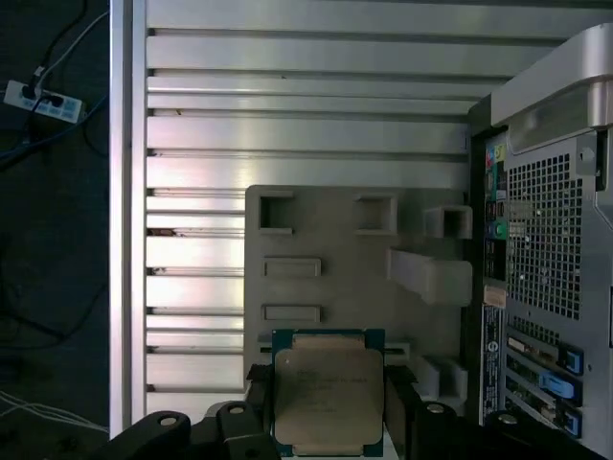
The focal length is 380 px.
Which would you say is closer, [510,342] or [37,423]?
[510,342]

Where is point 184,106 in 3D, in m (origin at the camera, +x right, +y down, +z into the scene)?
(-0.121, -0.127, 0.375)

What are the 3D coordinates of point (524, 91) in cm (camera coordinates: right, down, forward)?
(16.0, -10.5, 27.6)

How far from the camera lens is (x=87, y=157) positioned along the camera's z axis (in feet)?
3.823

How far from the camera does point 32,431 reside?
1.211 metres

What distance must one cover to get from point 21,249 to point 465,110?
52.23 inches

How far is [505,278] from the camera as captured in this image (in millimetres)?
329

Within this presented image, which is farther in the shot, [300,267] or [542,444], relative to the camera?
[300,267]

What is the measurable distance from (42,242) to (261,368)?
1.308 meters

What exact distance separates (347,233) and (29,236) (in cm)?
120.6

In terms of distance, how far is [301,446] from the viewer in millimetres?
144

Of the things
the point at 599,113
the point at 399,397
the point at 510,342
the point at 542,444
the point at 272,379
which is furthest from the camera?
the point at 510,342

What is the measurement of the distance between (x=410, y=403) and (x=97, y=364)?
1337 mm

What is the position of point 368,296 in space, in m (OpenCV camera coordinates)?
(0.061, 0.061, 0.376)

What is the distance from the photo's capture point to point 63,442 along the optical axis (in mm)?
1212

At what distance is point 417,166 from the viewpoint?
379 mm

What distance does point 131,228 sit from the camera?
0.377m

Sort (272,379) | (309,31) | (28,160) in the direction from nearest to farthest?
1. (272,379)
2. (309,31)
3. (28,160)

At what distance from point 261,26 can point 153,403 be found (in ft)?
1.296

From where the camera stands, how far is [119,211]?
0.374 meters

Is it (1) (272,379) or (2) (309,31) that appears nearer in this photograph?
(1) (272,379)

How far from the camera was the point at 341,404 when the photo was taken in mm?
142

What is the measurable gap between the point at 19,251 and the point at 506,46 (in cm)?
137.6
